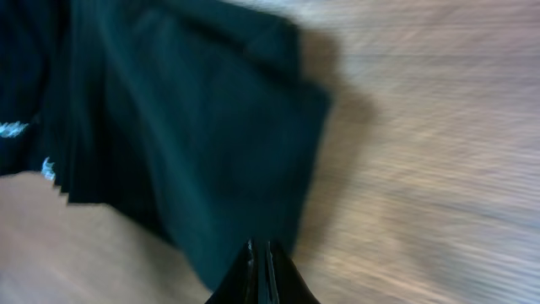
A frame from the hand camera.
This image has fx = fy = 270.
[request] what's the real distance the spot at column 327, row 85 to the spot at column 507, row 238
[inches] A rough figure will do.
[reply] approximately 4 inches
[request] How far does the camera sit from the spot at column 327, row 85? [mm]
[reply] approximately 138 millimeters
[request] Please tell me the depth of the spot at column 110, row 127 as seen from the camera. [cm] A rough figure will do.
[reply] approximately 22 centimeters
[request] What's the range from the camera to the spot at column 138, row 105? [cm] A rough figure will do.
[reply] approximately 19 centimeters
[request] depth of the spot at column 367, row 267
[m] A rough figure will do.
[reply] approximately 0.14 meters
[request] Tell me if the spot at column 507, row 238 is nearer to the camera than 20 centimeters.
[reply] yes
